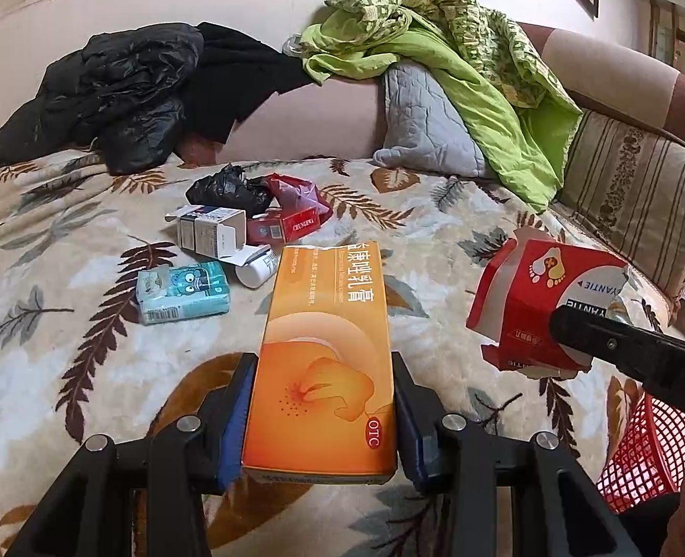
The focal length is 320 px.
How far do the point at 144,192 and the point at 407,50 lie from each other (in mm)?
682

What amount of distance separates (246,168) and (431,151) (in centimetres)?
38.1

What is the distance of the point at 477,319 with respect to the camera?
0.189 m

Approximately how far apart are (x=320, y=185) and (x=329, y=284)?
1.362 ft

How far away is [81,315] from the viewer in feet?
0.671

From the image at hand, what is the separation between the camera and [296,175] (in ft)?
1.783

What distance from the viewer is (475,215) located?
1.729ft

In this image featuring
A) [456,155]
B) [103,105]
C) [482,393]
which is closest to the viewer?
[482,393]

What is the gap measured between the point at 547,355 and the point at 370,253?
4.49 inches

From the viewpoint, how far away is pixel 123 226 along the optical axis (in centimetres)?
31.7

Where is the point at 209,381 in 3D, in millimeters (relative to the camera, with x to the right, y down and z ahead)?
(-89, 70, 197)

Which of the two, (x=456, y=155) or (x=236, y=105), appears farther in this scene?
(x=456, y=155)

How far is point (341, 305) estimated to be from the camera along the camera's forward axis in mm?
123

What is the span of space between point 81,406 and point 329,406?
7.08 inches

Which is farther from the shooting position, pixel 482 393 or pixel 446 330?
pixel 446 330

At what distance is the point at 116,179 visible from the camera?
41.2 cm

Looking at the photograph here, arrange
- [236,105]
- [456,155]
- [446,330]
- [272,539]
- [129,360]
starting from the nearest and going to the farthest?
[272,539], [129,360], [446,330], [236,105], [456,155]

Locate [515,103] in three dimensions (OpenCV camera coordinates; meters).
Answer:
(0.477, -0.471, 0.691)

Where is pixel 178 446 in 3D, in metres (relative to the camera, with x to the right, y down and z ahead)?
(-0.040, 0.042, 0.064)

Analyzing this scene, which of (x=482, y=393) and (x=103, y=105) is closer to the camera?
(x=482, y=393)

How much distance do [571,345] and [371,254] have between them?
0.114 meters

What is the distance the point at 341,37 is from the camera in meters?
0.630

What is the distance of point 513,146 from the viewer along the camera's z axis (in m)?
0.673
